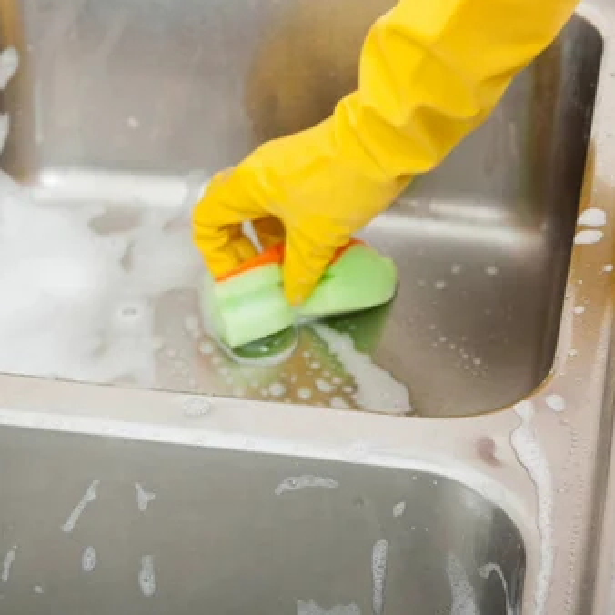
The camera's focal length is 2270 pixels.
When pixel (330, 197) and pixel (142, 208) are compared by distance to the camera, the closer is pixel (330, 197).
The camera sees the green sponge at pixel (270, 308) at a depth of 1.32m.
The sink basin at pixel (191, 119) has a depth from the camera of 1.44m.
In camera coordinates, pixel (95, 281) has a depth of 1.43m.
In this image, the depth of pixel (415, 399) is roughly 1.31m.
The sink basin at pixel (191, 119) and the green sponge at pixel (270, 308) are 0.17m apart.
